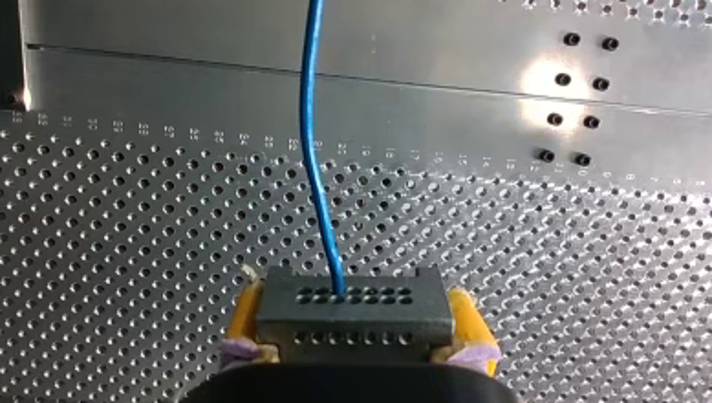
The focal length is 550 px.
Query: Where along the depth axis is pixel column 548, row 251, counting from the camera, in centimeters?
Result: It's roughly 48.0 cm from the lens.
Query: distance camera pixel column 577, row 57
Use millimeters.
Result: Depth: 435 mm.
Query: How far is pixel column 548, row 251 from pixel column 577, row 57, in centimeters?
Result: 16.1 cm
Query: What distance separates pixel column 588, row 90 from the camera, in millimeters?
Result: Approximately 443 mm.
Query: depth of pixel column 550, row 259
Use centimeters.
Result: About 48.2 cm from the camera.
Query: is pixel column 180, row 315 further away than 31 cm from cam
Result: Yes.
